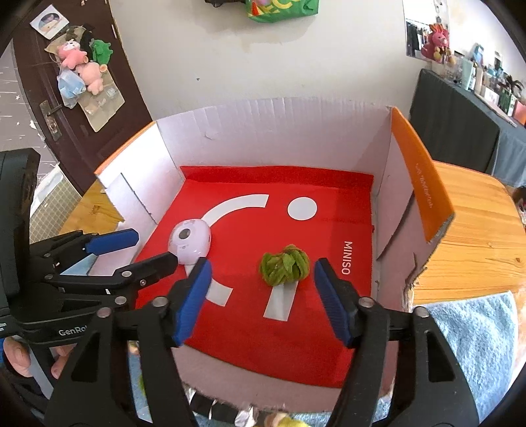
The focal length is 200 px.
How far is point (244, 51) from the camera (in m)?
0.86
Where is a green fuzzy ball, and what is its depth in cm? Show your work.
Position in the image: (291, 264)
Edges: (261, 274), (308, 257)
Apparent size = √((308 - 261)² + (274 - 257)²) = 50 px
Real size ≈ 4.0 cm
Distance from the camera = focal length · real size / apparent size = 200 · 4.0 / 50 = 16.0 cm
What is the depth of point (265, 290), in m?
0.17
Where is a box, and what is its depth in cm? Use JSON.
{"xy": [311, 132], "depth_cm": 18.7}
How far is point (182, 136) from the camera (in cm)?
23.6
